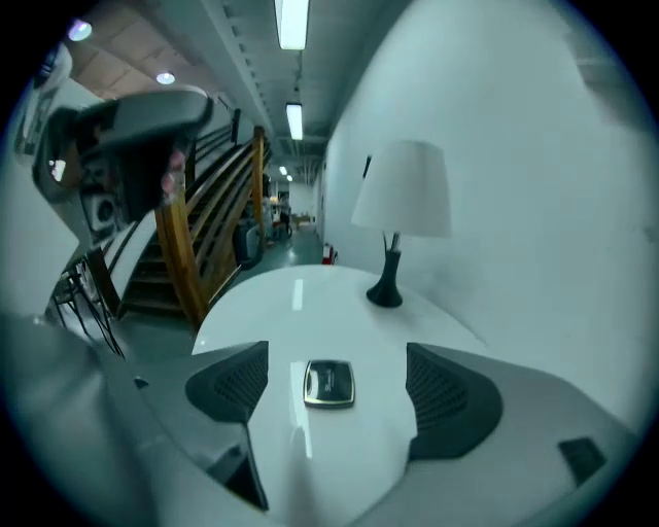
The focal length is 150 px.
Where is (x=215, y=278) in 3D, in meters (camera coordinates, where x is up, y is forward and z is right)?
(-0.128, 1.419, -1.222)

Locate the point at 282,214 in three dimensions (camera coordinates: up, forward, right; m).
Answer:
(1.259, 3.592, -1.192)

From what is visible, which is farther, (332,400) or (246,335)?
(246,335)

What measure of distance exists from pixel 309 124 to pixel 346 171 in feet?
6.81

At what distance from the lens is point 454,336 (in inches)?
10.69

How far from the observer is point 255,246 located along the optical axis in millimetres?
2454

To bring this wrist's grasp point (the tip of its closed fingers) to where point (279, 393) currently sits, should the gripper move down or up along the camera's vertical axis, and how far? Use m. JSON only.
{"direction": "down", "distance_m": 0.125}

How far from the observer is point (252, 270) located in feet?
7.43

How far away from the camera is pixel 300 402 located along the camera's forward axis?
0.17m

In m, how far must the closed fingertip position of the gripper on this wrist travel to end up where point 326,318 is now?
0.23

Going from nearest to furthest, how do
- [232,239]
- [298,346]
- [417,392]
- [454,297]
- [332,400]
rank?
[417,392] < [332,400] < [298,346] < [454,297] < [232,239]

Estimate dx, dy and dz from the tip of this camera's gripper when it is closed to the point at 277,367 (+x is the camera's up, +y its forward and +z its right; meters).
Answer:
(-0.108, 0.107, -0.079)

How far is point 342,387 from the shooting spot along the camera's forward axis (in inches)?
6.96

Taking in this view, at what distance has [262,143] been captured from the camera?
217.8 centimetres

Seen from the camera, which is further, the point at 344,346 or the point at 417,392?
the point at 344,346

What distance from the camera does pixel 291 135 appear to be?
7.364ft

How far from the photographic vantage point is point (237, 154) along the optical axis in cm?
159.0

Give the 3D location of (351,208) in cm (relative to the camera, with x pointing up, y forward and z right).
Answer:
(49.9, 128.8, 17.2)

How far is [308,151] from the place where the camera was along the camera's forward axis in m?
3.30

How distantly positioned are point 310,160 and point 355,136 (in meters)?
2.91

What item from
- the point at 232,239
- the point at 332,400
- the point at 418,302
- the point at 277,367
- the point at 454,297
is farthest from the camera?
the point at 232,239

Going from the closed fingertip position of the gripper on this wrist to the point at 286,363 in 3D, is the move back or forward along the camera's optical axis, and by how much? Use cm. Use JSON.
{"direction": "forward", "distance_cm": 11.7}

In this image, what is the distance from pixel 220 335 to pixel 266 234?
134.09 inches

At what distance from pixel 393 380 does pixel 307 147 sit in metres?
4.32

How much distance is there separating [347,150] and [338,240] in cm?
99.2

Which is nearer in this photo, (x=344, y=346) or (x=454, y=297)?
(x=344, y=346)

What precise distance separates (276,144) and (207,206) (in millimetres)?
2962
